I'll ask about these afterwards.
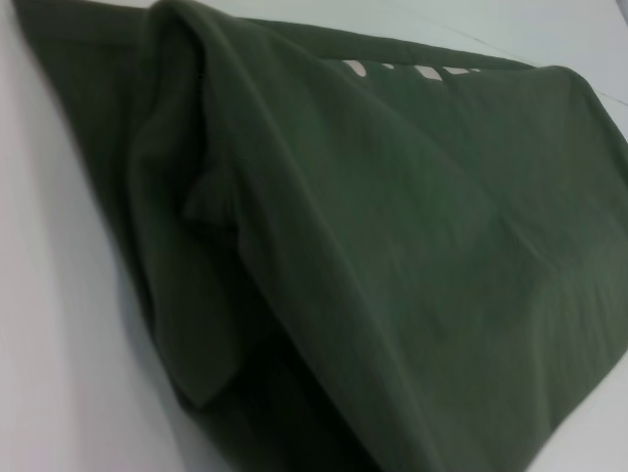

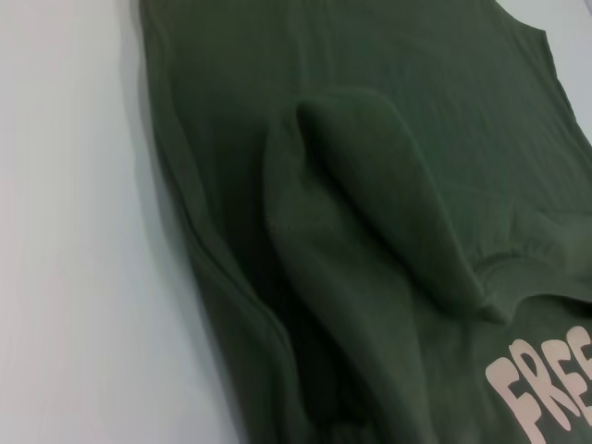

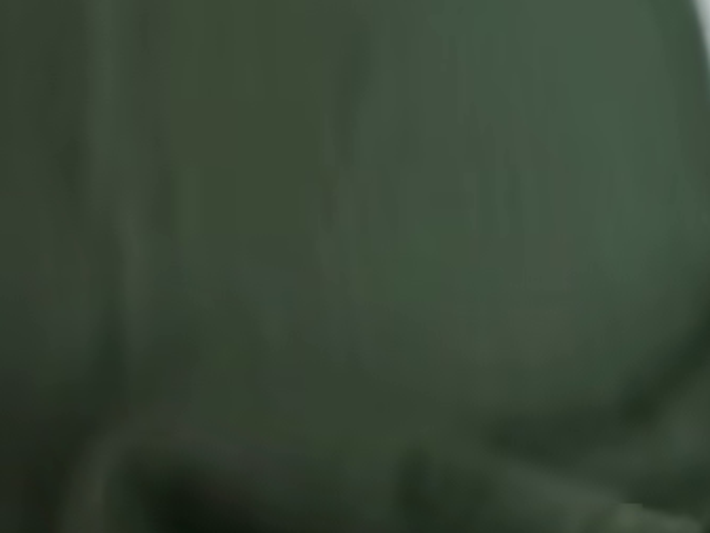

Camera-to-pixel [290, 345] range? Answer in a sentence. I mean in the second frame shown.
Its depth is about 0.203 m.
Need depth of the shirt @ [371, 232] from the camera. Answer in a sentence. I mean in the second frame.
Its depth is about 0.246 m.
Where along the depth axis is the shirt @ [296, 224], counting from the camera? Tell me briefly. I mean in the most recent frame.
Roughly 0.356 m from the viewpoint.
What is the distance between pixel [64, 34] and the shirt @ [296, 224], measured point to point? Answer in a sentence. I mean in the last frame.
It comes to 0.082 m.
